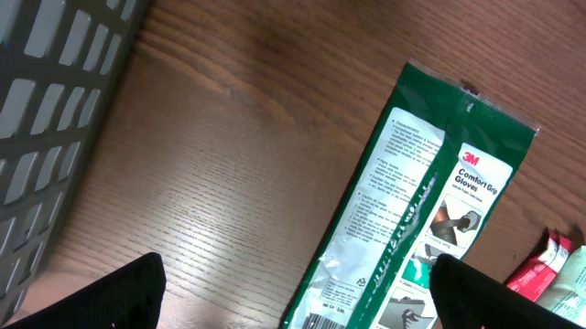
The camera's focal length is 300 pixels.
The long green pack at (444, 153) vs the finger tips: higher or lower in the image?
higher

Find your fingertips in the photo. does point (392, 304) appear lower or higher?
lower

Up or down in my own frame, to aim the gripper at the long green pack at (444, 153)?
down

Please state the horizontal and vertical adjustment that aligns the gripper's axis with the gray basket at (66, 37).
left: 104 mm; up: 66 mm

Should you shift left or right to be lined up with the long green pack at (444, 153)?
right

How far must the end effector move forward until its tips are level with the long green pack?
about 161 mm

